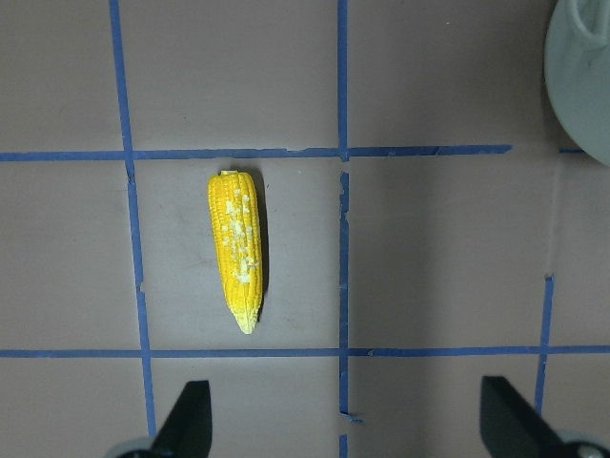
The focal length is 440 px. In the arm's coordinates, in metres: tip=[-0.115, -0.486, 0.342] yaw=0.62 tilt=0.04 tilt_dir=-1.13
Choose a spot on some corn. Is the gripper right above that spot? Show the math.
Corn: at (232, 195)
Where the gripper would land: (322, 235)
Offset right in the picture ≈ -0.092 m
Offset up in the picture ≈ 0.051 m
Picture right, in the arm's axes = (cos(yaw), sin(yaw)) = (cos(0.62), sin(0.62)) = (0.814, 0.581)
Picture up, in the arm's axes = (-sin(yaw), cos(yaw)) = (-0.581, 0.814)
Move = offset right × picture right + offset up × picture up = -0.092 × (0.814, 0.581) + 0.051 × (-0.581, 0.814) = (-0.105, -0.012) m
Goal = tip + move = (-0.115, -0.486) + (-0.105, -0.012) = (-0.220, -0.498) m
Length of the move = √((-0.105)² + (-0.012)²) = 0.106 m
Lined up (within 0.02 m)? 0.106 ≥ 0.02, so no
